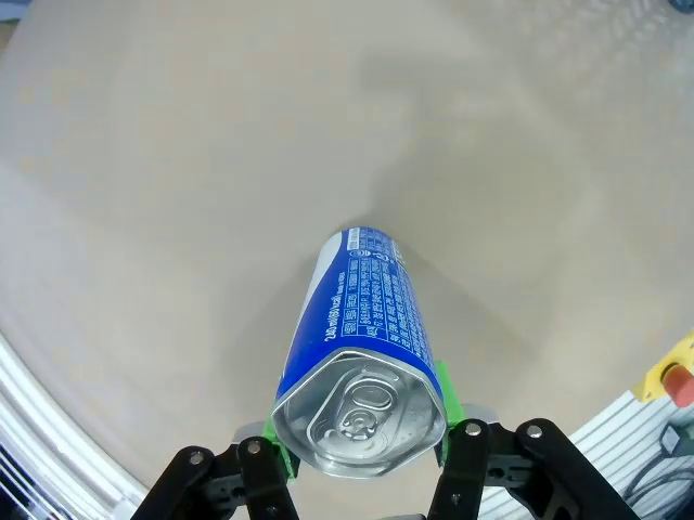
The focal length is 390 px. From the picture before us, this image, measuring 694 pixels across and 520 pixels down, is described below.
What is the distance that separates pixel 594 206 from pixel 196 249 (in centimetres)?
25.8

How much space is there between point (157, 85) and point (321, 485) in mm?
335

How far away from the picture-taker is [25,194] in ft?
0.807

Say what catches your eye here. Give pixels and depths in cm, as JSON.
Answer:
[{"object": "table", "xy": [163, 195], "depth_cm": 23.6}, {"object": "can", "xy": [363, 352], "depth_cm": 10.1}]

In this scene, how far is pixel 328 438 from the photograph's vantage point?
10.7cm

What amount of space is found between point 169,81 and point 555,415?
1.186 feet

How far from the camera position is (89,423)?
0.322 metres

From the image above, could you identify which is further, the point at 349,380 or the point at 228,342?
the point at 228,342

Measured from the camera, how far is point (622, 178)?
20.2 cm

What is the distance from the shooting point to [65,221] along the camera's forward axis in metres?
0.250

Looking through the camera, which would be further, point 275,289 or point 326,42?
point 275,289

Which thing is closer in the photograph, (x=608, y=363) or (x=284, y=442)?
(x=284, y=442)

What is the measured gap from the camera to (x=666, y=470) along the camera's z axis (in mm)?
440

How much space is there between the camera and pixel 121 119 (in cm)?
22.1

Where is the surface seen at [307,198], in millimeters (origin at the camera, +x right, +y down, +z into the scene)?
(-28, -48, 228)

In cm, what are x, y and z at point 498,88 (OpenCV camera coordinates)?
(8.2, -10.9, 19.5)

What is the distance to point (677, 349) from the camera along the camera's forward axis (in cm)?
31.6

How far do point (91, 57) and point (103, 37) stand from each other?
0.058 feet
